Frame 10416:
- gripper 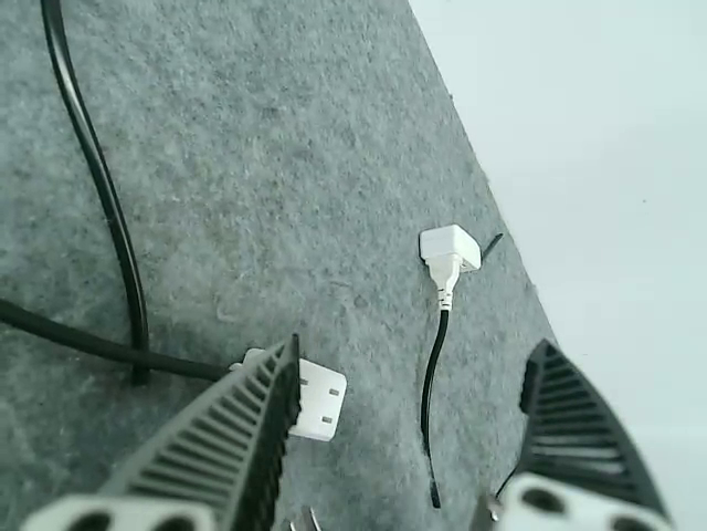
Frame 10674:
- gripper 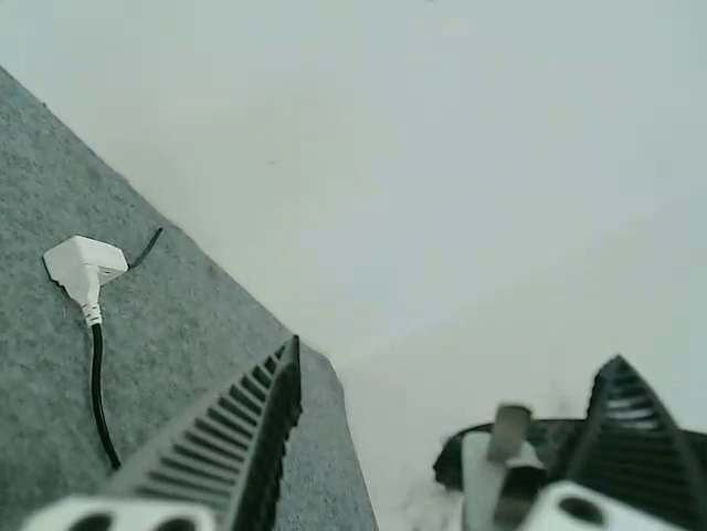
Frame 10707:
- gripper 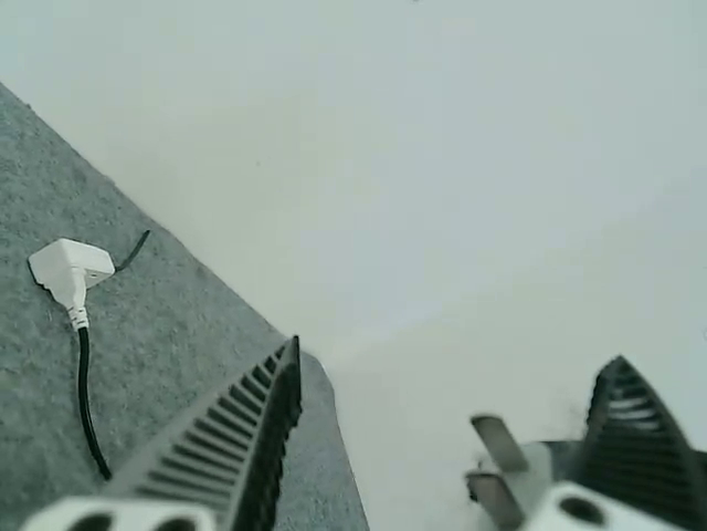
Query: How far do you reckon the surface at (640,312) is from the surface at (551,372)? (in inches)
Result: 5.5
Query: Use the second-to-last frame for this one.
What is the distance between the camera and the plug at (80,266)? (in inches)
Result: 12.6
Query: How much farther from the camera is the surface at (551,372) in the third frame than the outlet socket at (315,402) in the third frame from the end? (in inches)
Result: 18.7
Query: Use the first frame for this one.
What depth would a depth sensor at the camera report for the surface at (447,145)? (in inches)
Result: 16.6
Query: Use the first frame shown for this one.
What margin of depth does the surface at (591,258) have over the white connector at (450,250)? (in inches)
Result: 7.2
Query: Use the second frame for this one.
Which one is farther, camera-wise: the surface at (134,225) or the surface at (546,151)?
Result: surface at (546,151)
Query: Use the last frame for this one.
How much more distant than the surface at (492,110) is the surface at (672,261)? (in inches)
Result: 5.4
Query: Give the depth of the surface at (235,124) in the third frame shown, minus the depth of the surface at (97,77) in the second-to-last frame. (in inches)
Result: 2.4
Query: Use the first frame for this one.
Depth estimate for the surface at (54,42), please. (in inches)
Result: 5.9
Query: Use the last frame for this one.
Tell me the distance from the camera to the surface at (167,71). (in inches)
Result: 16.5
